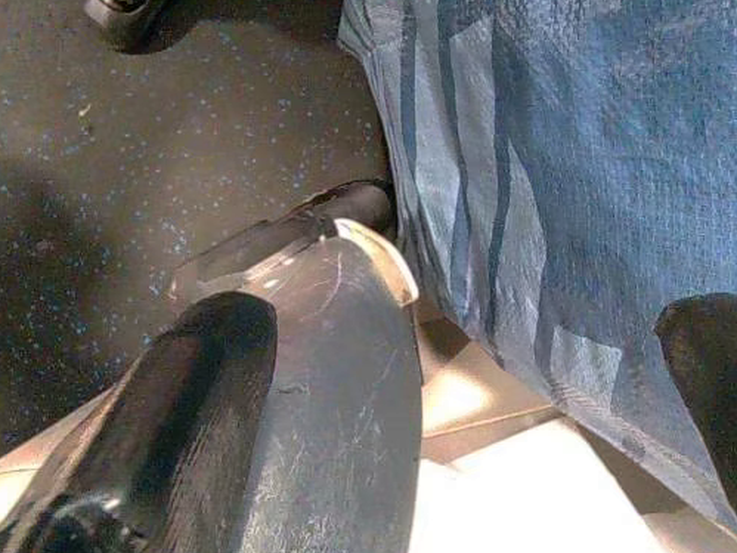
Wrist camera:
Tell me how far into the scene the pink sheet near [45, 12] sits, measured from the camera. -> I'd need a view that shows the pink sheet, and this one doesn't.
